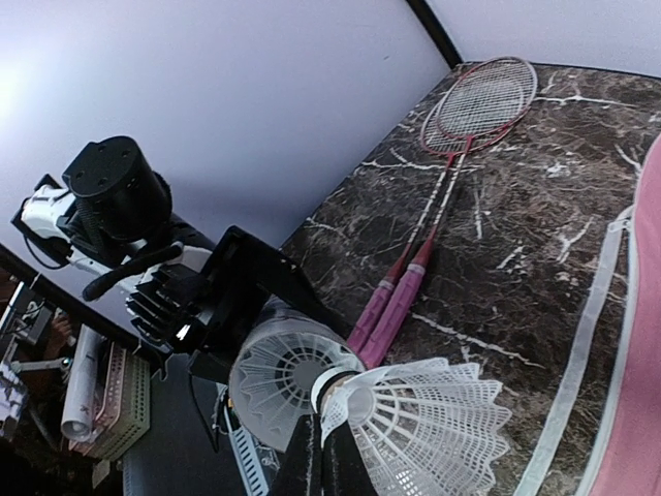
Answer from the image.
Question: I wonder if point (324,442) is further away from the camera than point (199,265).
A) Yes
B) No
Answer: B

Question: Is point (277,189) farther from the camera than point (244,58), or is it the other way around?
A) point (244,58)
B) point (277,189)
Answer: B

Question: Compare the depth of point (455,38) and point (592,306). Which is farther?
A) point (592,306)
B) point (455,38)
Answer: B

